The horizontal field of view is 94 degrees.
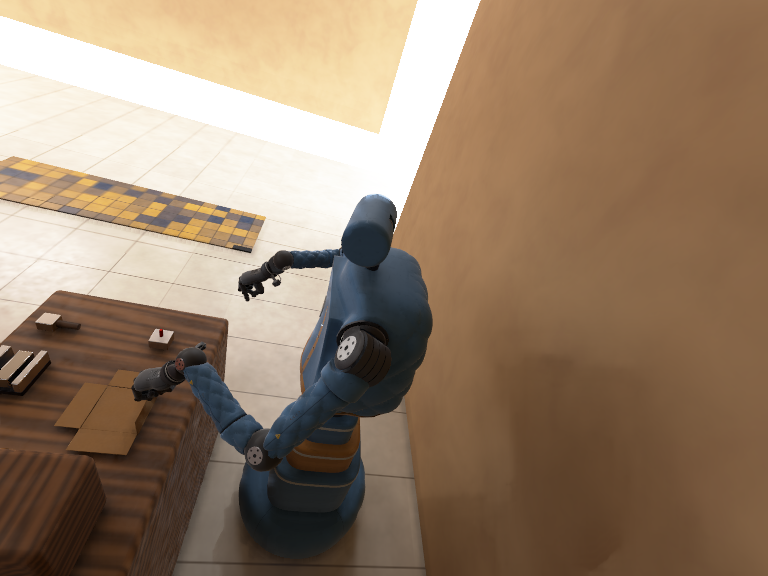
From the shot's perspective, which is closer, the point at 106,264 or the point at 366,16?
the point at 106,264

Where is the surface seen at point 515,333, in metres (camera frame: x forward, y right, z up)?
(1.361, 0.496, -0.172)

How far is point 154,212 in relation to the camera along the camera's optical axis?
10.061ft

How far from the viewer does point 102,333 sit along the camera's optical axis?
121.9cm

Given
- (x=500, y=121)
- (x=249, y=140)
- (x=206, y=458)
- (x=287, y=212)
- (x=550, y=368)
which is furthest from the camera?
(x=249, y=140)

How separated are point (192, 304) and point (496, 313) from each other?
6.541 feet

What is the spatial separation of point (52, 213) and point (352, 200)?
281.7cm

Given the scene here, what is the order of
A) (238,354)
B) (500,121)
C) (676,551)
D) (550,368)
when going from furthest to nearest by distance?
(238,354)
(500,121)
(550,368)
(676,551)

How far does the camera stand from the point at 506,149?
1723 millimetres

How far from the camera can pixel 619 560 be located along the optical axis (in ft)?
2.681

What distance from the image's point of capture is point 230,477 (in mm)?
1699

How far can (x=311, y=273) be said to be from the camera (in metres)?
3.104

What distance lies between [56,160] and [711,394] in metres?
4.605

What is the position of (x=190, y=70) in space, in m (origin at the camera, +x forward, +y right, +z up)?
(6.519, -3.495, 3.928)

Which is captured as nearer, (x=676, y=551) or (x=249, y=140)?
(x=676, y=551)

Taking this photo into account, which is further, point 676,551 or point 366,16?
point 366,16

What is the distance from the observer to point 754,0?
30.84 inches

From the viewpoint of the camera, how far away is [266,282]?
9.314 ft

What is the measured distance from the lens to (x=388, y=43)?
6.447 metres

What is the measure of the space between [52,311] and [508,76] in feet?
7.266

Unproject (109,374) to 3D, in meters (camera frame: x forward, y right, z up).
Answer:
(1.119, -0.851, -0.268)

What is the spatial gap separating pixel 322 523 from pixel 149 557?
27.20 inches

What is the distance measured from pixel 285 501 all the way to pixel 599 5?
219.1 cm
